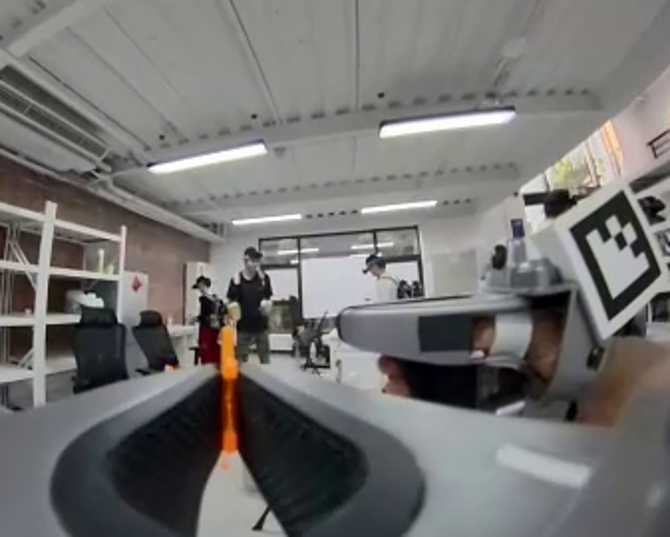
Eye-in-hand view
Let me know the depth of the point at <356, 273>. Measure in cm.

Around 593 cm.

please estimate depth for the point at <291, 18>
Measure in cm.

It's 148 cm away.

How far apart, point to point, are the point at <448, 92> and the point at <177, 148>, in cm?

270 cm or so.

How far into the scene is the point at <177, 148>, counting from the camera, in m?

It's 2.67 m away.

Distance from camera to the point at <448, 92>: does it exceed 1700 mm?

Yes

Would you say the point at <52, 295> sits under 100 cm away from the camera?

No

